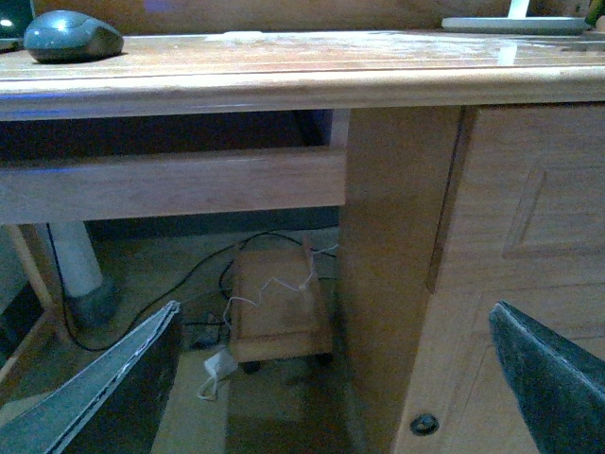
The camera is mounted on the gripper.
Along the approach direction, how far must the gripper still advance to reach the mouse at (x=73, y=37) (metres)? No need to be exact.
0.29
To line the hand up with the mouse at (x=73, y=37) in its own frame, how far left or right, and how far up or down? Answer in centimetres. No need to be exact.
left: 21, up: 5
